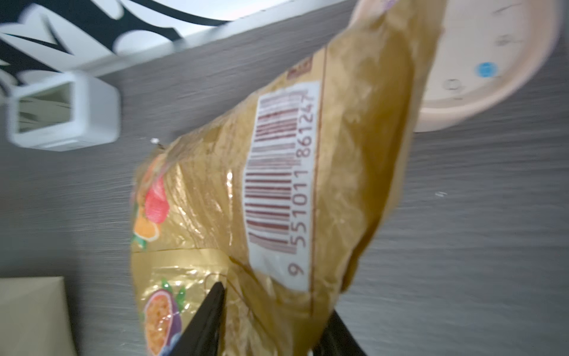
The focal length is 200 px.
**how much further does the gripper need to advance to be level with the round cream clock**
Around 4.1in forward.

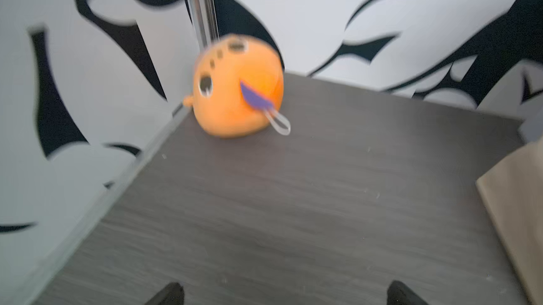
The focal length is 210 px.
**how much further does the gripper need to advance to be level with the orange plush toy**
Around 6.9in forward.

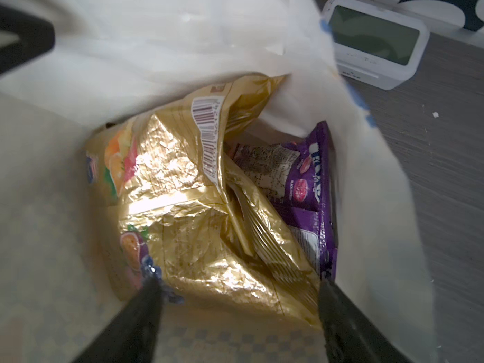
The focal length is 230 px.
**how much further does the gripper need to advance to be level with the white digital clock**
Around 10.8in forward.

